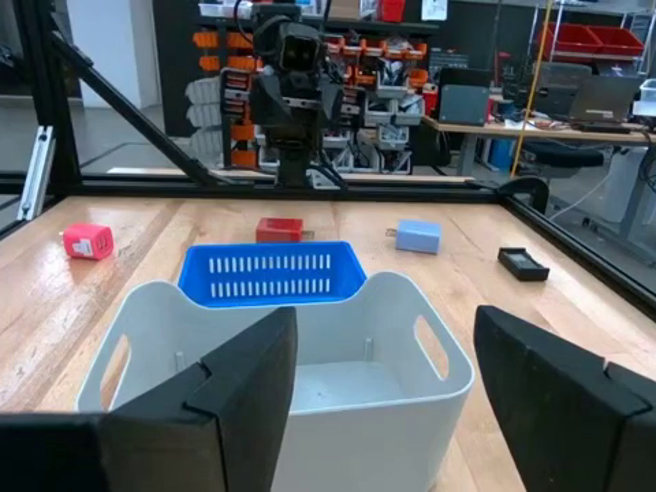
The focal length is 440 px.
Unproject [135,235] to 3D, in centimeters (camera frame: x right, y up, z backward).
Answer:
(-24.3, 1.3, -56.4)

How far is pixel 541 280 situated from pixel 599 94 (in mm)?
2608

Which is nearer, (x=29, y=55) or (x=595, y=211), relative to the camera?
(x=29, y=55)

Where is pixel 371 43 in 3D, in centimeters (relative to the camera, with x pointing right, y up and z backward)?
(20.7, 97.4, -210.7)

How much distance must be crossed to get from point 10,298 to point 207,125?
94.64 inches

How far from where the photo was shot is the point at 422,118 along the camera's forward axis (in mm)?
2183

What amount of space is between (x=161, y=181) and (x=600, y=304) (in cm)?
65.5

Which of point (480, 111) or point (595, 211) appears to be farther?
point (595, 211)

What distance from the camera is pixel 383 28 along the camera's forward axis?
210.0 centimetres

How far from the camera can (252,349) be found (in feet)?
0.261

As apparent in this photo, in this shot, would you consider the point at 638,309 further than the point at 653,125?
No

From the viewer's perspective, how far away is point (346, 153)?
224.8cm

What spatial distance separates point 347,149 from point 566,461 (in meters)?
2.237

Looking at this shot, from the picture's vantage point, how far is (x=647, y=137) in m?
2.307

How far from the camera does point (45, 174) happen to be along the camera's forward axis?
0.637 meters

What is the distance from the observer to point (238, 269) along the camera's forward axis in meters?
0.421

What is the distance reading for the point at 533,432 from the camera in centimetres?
7.7

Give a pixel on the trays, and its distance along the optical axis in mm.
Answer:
[347, 387], 322 mm
